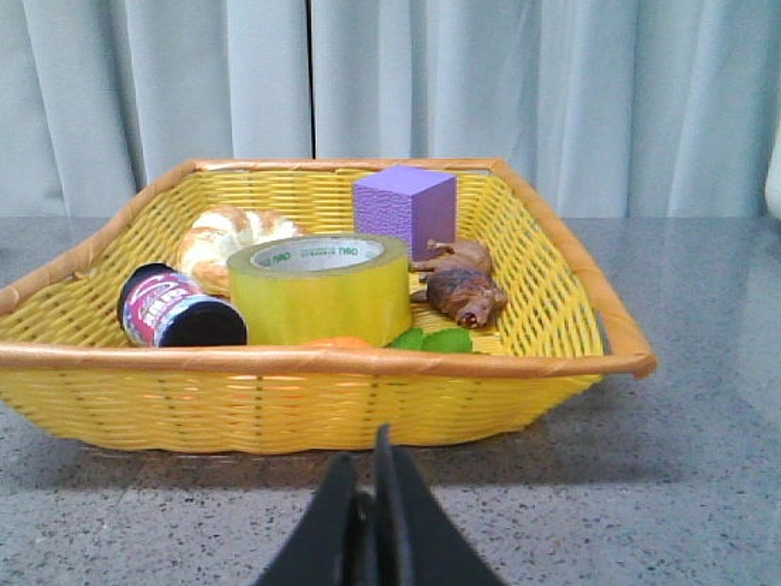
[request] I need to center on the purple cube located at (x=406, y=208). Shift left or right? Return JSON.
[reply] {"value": "right"}
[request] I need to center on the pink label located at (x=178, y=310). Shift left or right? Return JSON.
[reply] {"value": "left"}
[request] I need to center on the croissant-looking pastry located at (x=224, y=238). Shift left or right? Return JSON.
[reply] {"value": "left"}
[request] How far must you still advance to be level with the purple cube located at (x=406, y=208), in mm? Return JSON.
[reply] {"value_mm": 412}
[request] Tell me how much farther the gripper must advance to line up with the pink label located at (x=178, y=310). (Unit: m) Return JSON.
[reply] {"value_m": 0.226}
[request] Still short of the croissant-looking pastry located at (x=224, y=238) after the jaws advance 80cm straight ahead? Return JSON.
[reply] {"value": false}
